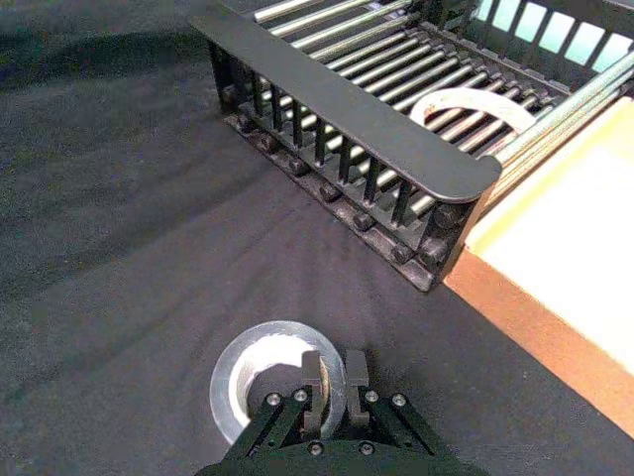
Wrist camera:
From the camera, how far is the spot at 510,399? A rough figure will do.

19 cm.

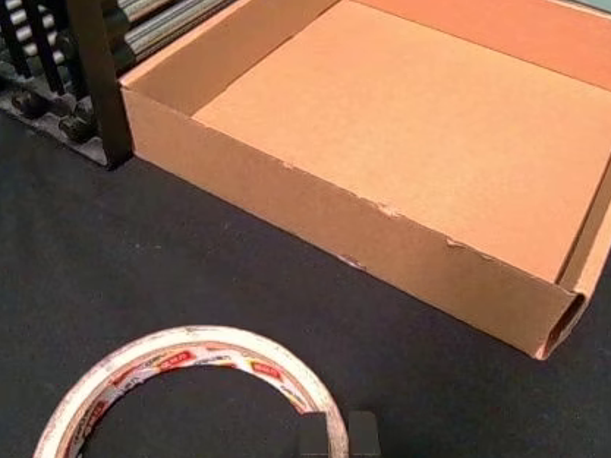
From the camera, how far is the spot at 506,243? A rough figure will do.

24 cm.

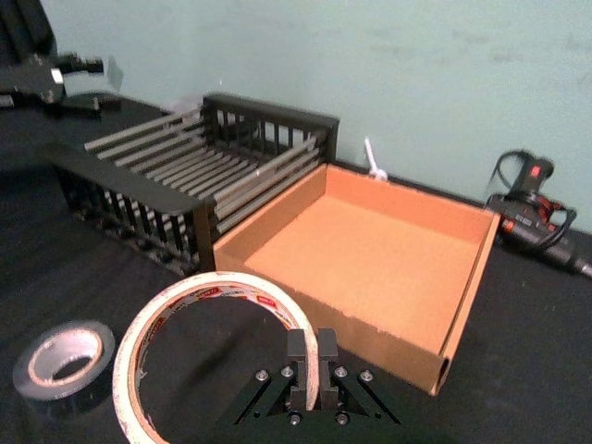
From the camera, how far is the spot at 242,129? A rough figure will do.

53 cm.

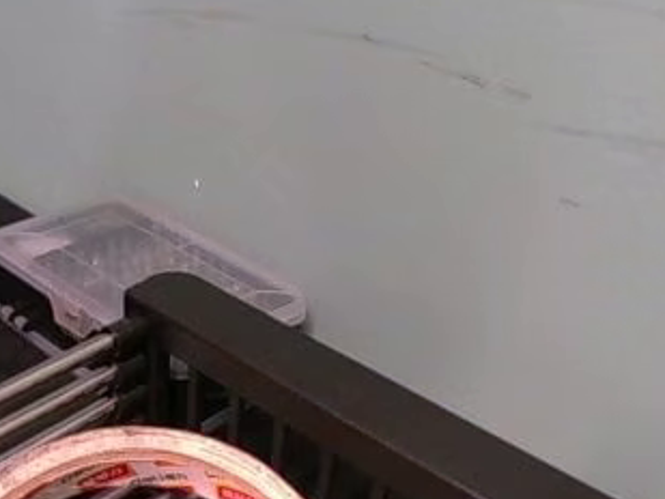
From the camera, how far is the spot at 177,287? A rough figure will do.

34 cm.

